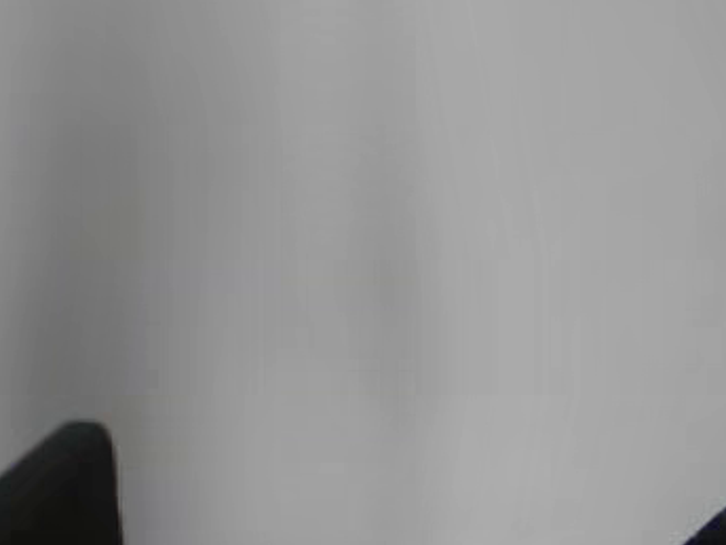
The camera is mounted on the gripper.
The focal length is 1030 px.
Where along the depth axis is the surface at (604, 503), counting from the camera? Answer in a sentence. It's about 0.351 m away.
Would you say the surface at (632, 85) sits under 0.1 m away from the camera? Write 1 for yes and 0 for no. 0
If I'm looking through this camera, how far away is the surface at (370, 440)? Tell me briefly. Approximately 0.361 m.
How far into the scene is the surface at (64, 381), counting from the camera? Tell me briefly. 0.374 m or so.
